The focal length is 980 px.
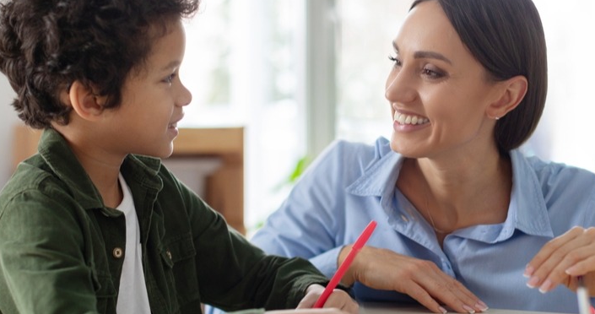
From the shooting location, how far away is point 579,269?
1.36 m

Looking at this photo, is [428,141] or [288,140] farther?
[288,140]

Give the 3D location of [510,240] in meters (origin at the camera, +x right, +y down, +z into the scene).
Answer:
(0.37, 0.14, 1.67)

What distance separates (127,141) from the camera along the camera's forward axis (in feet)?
4.59

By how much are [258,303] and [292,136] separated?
8.80 ft

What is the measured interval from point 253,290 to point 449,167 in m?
0.42

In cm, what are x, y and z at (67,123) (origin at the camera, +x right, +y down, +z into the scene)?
(-33, -5, 140)

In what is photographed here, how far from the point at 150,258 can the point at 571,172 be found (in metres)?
0.77

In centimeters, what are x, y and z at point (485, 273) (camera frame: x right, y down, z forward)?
(32, 20, 167)

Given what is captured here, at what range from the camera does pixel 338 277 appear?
54.4 inches

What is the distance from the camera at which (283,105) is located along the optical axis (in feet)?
13.9

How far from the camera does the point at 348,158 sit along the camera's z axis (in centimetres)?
190

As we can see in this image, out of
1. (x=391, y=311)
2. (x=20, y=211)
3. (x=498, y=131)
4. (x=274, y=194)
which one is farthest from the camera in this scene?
(x=274, y=194)

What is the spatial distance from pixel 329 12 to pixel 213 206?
1254 mm

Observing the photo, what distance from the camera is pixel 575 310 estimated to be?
1651 millimetres

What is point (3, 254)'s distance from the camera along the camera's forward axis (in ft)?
3.93

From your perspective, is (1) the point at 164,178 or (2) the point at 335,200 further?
(2) the point at 335,200

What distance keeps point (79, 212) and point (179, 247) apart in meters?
0.29

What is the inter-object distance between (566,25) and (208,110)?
2055 millimetres

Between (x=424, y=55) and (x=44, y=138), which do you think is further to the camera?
(x=424, y=55)

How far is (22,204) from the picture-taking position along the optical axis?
123 centimetres

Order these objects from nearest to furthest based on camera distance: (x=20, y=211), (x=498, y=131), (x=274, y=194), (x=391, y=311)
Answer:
1. (x=20, y=211)
2. (x=391, y=311)
3. (x=498, y=131)
4. (x=274, y=194)

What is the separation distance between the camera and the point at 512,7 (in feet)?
5.51
